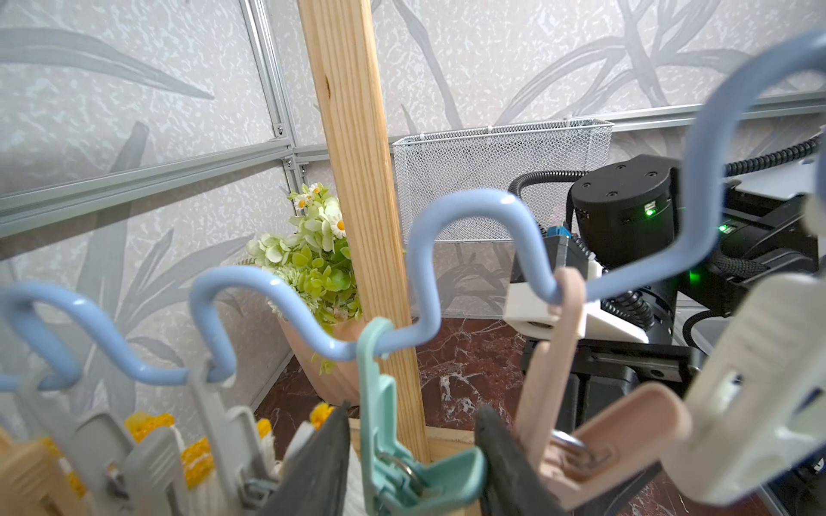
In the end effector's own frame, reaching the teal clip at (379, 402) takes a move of 1.0 cm to the left, 1.2 cm up and 0.3 cm back.
